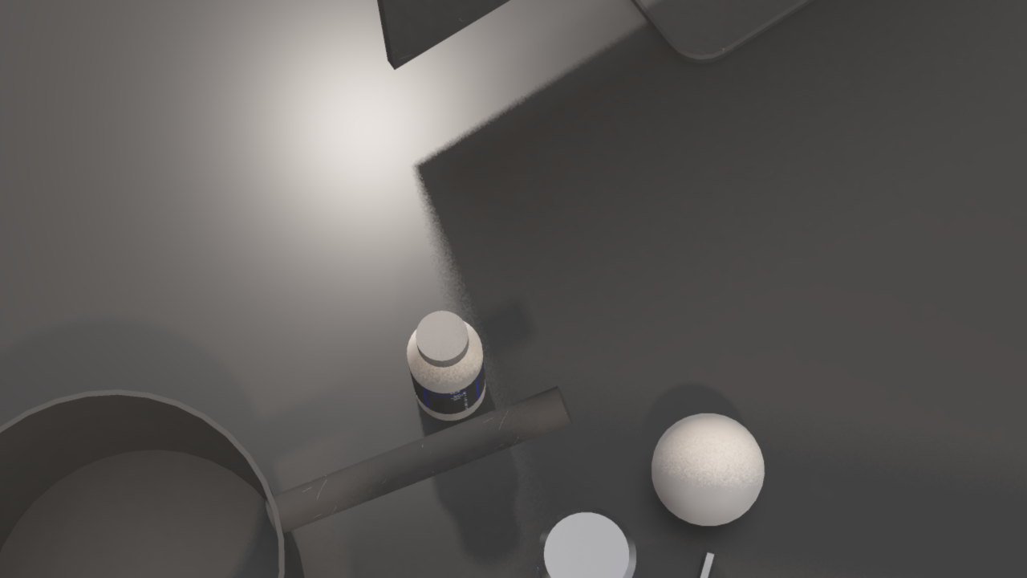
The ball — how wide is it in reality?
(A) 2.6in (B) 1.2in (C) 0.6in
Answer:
(A) 2.6in
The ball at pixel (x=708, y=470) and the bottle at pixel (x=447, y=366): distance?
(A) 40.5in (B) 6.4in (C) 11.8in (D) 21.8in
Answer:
(B) 6.4in
